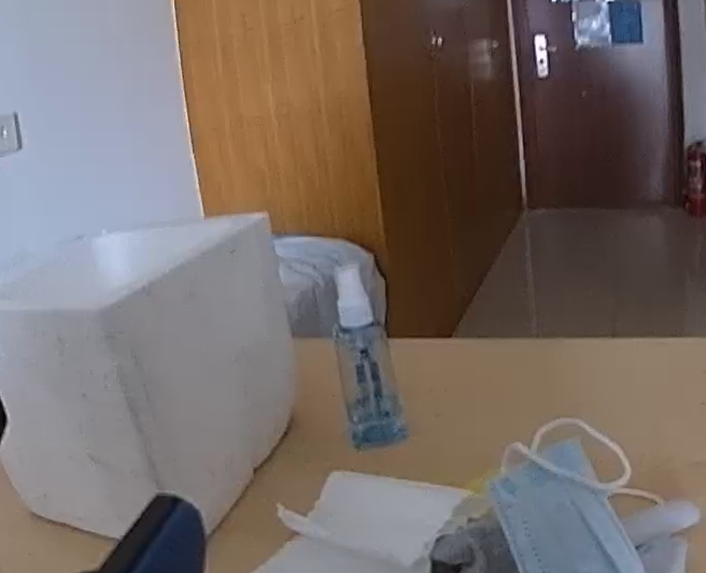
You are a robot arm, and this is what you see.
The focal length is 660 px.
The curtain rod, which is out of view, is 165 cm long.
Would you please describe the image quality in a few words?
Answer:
Slightly blurry and grainy
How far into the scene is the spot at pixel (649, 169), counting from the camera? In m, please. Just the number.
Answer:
3.736
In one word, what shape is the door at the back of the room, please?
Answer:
Rectangular
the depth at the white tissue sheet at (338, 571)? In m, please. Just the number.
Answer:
0.324
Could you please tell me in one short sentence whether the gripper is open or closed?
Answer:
I can't tell, because the gripper's jaws aren't clearly in view.
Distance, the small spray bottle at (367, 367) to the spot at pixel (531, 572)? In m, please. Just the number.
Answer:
0.212
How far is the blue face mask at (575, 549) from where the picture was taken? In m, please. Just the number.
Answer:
0.228
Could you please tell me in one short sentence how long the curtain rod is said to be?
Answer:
The curtain rod is 165 cm long.
